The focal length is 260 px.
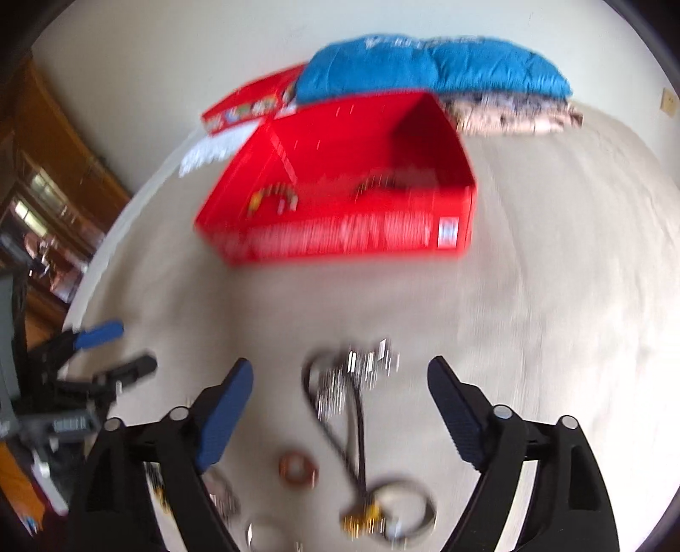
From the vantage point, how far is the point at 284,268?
0.798 ft

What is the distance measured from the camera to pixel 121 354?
257mm

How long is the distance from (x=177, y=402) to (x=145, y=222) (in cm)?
41.5

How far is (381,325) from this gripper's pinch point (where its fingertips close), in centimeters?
6.9

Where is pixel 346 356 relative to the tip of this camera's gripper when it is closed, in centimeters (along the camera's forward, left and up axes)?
(5.7, -0.4, -1.3)

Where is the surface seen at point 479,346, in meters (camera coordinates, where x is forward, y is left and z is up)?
(0.162, -0.098, -0.040)

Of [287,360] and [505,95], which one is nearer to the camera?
[287,360]

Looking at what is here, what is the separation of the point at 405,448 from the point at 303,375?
91 mm

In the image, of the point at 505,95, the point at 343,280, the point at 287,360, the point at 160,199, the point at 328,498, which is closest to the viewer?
the point at 328,498

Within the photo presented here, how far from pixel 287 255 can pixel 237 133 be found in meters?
0.379

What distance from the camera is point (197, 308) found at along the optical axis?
251 mm

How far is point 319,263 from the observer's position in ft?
0.771

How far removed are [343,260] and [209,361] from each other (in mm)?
155

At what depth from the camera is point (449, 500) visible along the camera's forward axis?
0.115 m

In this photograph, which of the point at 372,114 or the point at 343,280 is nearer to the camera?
the point at 343,280

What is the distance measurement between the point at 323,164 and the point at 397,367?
0.899ft

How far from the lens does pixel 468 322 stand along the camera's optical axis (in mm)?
173

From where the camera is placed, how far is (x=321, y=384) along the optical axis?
18.0cm

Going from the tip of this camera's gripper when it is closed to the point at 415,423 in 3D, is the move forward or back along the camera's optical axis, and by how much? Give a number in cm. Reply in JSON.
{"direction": "forward", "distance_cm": 2.1}

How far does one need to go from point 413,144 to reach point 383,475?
0.358 m

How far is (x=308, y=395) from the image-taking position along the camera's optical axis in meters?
0.178

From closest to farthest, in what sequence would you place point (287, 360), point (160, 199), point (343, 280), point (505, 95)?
point (287, 360) → point (343, 280) → point (505, 95) → point (160, 199)

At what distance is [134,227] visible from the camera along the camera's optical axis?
0.439 metres

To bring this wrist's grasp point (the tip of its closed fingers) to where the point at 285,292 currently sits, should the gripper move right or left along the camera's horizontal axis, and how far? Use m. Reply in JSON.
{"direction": "left", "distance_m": 0.049}

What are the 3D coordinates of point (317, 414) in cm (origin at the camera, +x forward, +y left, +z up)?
(16.9, 1.6, -8.8)

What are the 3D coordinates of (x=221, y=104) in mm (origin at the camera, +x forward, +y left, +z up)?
(496, 306, 479)

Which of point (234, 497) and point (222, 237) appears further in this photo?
point (222, 237)
